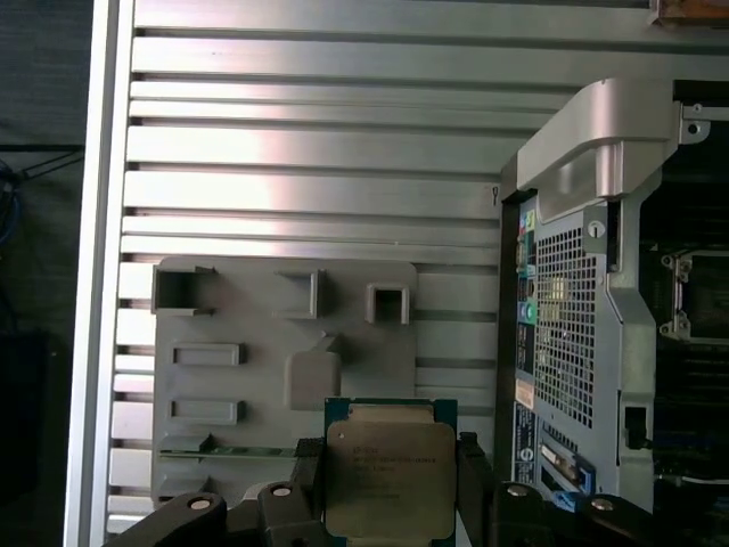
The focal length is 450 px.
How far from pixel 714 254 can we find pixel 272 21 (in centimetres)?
41.8

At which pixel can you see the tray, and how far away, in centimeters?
(286,343), 37.8 centimeters

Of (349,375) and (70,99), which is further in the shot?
(70,99)

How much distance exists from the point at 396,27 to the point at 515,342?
0.945ft

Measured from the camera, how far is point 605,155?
0.737ft

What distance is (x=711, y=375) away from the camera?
356 millimetres

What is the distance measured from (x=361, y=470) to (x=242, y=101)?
1.126ft

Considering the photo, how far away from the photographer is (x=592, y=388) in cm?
23.8

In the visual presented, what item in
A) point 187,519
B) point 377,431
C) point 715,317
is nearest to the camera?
point 187,519

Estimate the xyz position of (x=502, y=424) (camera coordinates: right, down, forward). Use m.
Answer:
(0.113, 0.118, 0.364)

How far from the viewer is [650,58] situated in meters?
0.389

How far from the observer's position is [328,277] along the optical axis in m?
0.380

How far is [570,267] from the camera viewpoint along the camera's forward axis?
0.274 meters

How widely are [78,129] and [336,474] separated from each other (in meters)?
1.473

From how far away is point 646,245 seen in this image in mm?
361

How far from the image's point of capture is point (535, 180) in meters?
0.305

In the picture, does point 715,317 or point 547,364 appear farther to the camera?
point 715,317

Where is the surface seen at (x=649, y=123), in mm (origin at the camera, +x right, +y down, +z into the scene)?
(138, -74, 215)

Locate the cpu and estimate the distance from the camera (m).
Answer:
[390,480], 0.148 m
